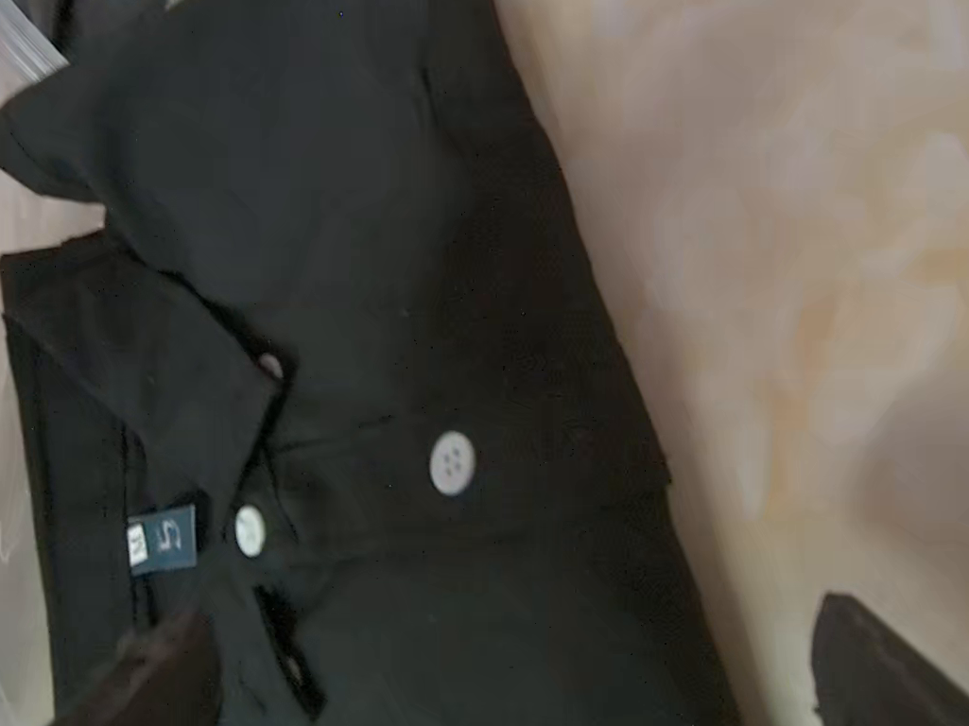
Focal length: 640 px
Must the jaws be moved left so they line up with the black shirt seen at column 380, row 227? Answer yes or no.
yes
How much do I need to move up or down, in my own frame, to center the gripper on the black shirt seen at column 380, row 227?
3.5 cm up
How far must the end effector move forward until its tips are level with the black shirt seen at column 380, row 227?
roughly 7.5 cm
